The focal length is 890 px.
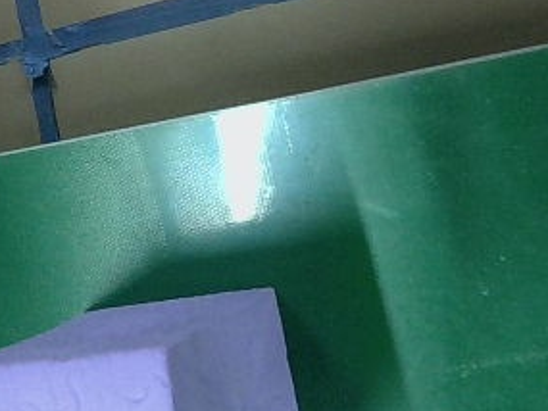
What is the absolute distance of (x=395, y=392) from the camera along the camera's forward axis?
21.9 centimetres

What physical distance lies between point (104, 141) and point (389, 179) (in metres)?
0.08

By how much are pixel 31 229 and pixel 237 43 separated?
95 millimetres

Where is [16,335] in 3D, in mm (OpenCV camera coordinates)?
(-75, 38, 259)

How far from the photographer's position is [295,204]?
0.22m

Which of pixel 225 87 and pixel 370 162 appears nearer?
pixel 370 162

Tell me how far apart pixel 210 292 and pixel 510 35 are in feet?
0.39

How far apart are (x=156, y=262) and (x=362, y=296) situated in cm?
5.7

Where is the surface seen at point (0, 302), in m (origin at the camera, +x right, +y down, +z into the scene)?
(-0.080, 0.028, 0.260)

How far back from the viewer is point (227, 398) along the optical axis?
0.20m

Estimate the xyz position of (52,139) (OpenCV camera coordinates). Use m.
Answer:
(-0.082, -0.025, 0.330)

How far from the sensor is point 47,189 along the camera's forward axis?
24.8cm

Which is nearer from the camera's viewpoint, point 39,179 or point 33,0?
point 39,179

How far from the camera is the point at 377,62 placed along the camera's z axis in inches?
11.09

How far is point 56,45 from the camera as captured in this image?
12.74 inches

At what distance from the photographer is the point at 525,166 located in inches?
7.89

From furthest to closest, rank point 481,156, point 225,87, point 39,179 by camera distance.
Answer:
point 225,87, point 39,179, point 481,156

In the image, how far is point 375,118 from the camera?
0.693ft

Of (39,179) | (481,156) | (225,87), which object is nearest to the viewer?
(481,156)

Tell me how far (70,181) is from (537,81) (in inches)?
4.96

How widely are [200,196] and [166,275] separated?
0.96 inches

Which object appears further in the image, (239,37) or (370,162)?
(239,37)

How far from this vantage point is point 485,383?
0.21 meters
